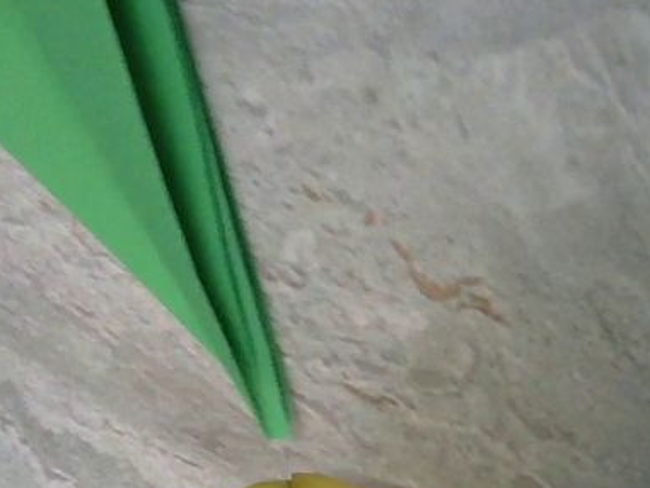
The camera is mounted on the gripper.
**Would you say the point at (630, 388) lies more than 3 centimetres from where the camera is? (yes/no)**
yes

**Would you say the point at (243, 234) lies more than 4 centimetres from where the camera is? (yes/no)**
yes

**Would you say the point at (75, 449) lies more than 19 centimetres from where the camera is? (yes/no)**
no

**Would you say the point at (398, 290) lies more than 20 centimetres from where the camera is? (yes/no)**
no

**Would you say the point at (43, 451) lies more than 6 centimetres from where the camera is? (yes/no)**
yes

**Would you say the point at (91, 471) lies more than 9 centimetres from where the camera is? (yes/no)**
yes

